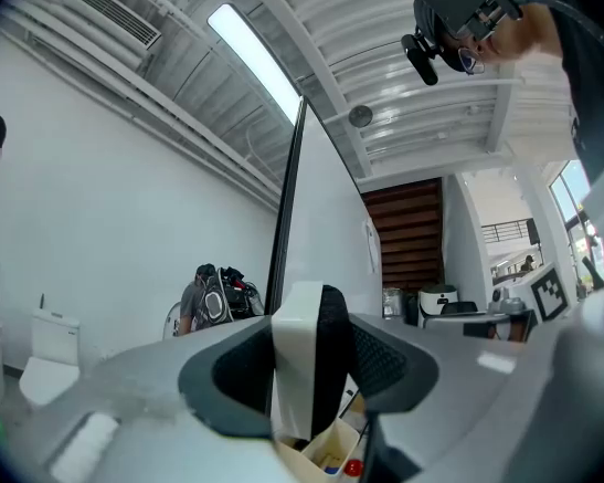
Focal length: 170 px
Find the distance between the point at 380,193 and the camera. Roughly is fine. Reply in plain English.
Around 212 cm.
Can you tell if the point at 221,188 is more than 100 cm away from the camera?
Yes.
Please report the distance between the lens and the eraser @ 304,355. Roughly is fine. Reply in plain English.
Close to 8 cm.
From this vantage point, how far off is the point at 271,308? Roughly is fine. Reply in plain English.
Estimated at 21 cm.
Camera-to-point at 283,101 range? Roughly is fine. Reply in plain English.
Around 102 cm.
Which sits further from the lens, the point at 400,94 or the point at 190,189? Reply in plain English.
That would be the point at 190,189.
